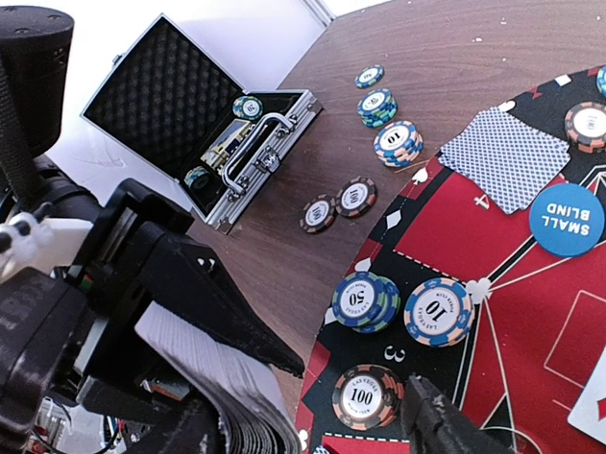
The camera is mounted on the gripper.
### depth from camera for the blue small-blind disc near <567, 219>
Maybe 14.6 cm.

### Could you tell me how far apart the blue small-blind disc near <567, 219> and the open metal case near <188, 122> really are?
53.2 cm

### The open metal case near <188, 122> vs the surface at <484, 174>: is the first one farther from the camera? Answer yes or no.
yes

### What's farther from the viewpoint: the surface at <377, 371> or the surface at <527, 438>?
That would be the surface at <377, 371>.

### Depth comparison between the surface at <286, 102> and the surface at <357, 378>: which is farther?
The surface at <286, 102> is more distant.

### Is the surface at <359, 374> out past 13 cm from the camera? Answer yes or no.
yes

